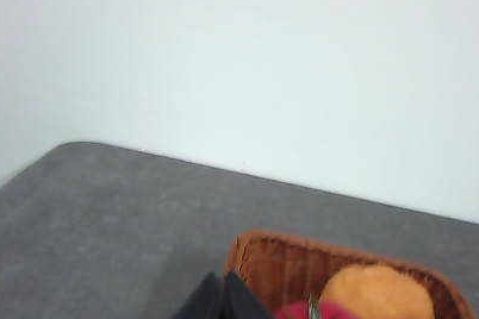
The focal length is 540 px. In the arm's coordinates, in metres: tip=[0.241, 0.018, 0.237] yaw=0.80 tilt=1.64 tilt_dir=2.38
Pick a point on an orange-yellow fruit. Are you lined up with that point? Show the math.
Orange-yellow fruit: at (393, 304)
Going straight down, the gripper lands: below the picture
Offset right in the picture: about 0.155 m
Offset up in the picture: about 0.258 m
Picture right, in the arm's axes = (cos(yaw), sin(yaw)) = (cos(0.80), sin(0.80)) = (0.697, 0.717)
Picture up, in the arm's axes = (-sin(yaw), cos(yaw)) = (-0.717, 0.697)
Move = offset right * picture right + offset up * picture up = 0.155 * (0.697, 0.717) + 0.258 * (-0.717, 0.697) = (-0.077, 0.291) m
Target = tip + move = (0.241, 0.018) + (-0.077, 0.291) = (0.164, 0.309) m
Distance to move = sqrt((-0.077)^2 + 0.291^2) = 0.301 m
Lined up (within 0.02 m)? 0.301 >= 0.02, so no
